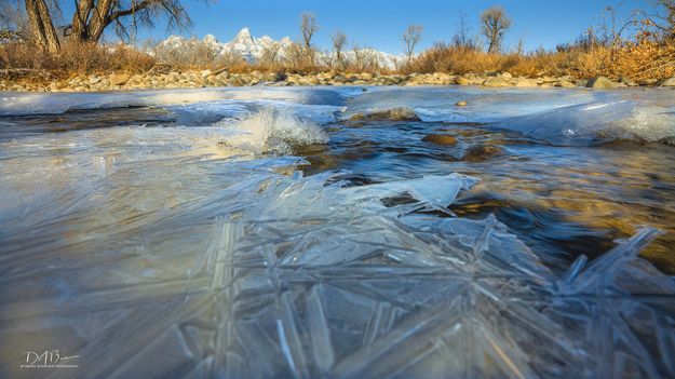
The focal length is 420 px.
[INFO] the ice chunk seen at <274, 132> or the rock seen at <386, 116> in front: the ice chunk
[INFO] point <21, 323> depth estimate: 68.0 cm
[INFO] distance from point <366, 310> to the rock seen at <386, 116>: 209.5 cm
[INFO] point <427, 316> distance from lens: 67.3 cm
